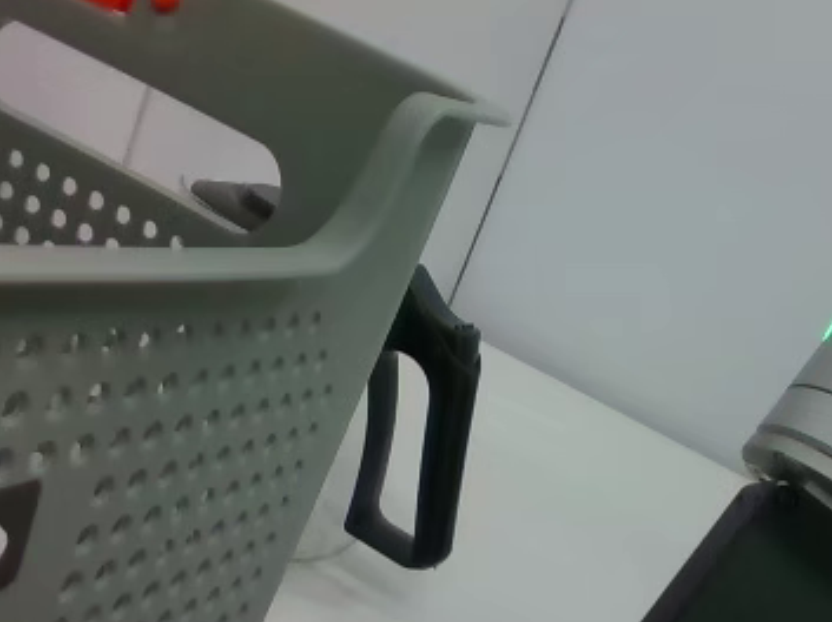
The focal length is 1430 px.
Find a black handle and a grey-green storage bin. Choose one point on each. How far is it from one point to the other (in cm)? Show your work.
Black handle: pixel (427, 335), depth ≈ 50.1 cm
Grey-green storage bin: pixel (81, 408), depth ≈ 24.9 cm
Gap across the image ≈ 4.9 cm
Depth gap = 50.1 − 24.9 = 25.2 cm
Distance = √(gap across the image² + depth gap²) = √(4.9² + 25.2²) = 25.7 cm
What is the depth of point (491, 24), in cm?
88.2
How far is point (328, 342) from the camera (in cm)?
32.8
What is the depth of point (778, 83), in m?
0.920
